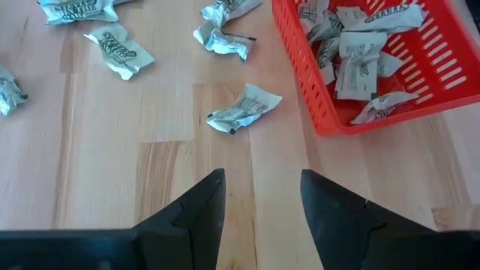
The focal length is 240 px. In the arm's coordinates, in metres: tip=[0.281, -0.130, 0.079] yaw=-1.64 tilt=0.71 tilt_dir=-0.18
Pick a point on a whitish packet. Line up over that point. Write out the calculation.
Whitish packet: pixel (256, 102)
Spot straight below the gripper: (246, 198)
Offset right in the picture ≈ 0.006 m
Offset up in the picture ≈ 0.073 m
Picture right, in the arm's axes = (cos(yaw), sin(yaw)) = (cos(-1.64), sin(-1.64)) = (-0.069, -0.998)
Picture up, in the arm's axes = (-sin(yaw), cos(yaw)) = (0.998, -0.069)
Move = offset right × picture right + offset up × picture up = 0.006 × (-0.069, -0.998) + 0.073 × (0.998, -0.069) = (0.072, -0.011) m
New position = tip + move = (0.281, -0.130) + (0.072, -0.011) = (0.353, -0.141) m
Length of the move = √(0.072² + (-0.011)²) = 0.073 m
Already lined up (within 0.02 m)? 0.073 ≥ 0.02, so no
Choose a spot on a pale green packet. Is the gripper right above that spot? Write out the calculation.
Pale green packet: pixel (127, 57)
Spot straight below the gripper: (246, 198)
Offset right in the picture ≈ -0.100 m
Offset up in the picture ≈ 0.111 m
Picture right, in the arm's axes = (cos(yaw), sin(yaw)) = (cos(-1.64), sin(-1.64)) = (-0.069, -0.998)
Picture up, in the arm's axes = (-sin(yaw), cos(yaw)) = (0.998, -0.069)
Move = offset right × picture right + offset up × picture up = -0.100 × (-0.069, -0.998) + 0.111 × (0.998, -0.069) = (0.118, 0.092) m
New position = tip + move = (0.281, -0.130) + (0.118, 0.092) = (0.399, -0.038) m
Length of the move = √(0.118² + 0.092²) = 0.150 m
Lined up (within 0.02 m)? 0.150 ≥ 0.02, so no
